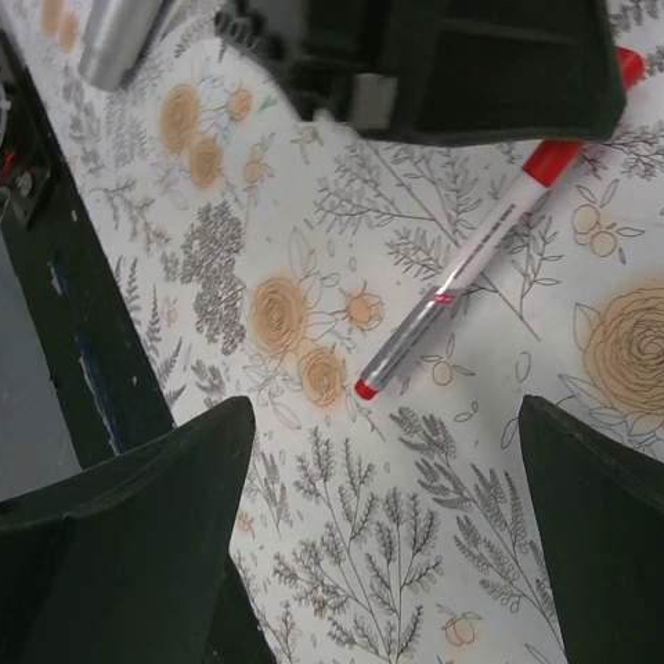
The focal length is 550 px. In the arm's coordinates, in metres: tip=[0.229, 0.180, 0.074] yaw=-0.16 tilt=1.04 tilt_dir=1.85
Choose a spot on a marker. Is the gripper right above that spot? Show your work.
Marker: at (554, 155)
Going straight down, the gripper lands at: (490, 393)
Offset right in the image ≈ 0.035 m
Offset up in the image ≈ 0.073 m
Image right, in the arm's axes = (cos(yaw), sin(yaw)) = (cos(-0.16), sin(-0.16)) = (0.987, -0.159)
Image up, in the arm's axes = (-sin(yaw), cos(yaw)) = (0.159, 0.987)
Move = offset right · image right + offset up · image up = 0.035 · (0.987, -0.159) + 0.073 · (0.159, 0.987) = (0.046, 0.066) m
New position = tip + move = (0.229, 0.180) + (0.046, 0.066) = (0.275, 0.246) m
Length of the move = √(0.046² + 0.066²) = 0.080 m
Lined up (within 0.02 m)? 0.080 ≥ 0.02, so no
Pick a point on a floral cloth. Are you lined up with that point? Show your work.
Floral cloth: at (656, 300)
Going straight down, the gripper lands at: (490, 393)
Offset right in the image ≈ 0.057 m
Offset up in the image ≈ 0.030 m
Image right, in the arm's axes = (cos(yaw), sin(yaw)) = (cos(-0.16), sin(-0.16)) = (0.987, -0.159)
Image up, in the arm's axes = (-sin(yaw), cos(yaw)) = (0.159, 0.987)
Move = offset right · image right + offset up · image up = 0.057 · (0.987, -0.159) + 0.030 · (0.159, 0.987) = (0.061, 0.021) m
New position = tip + move = (0.229, 0.180) + (0.061, 0.021) = (0.290, 0.201) m
Length of the move = √(0.061² + 0.021²) = 0.065 m
Lined up (within 0.02 m)? 0.065 ≥ 0.02, so no
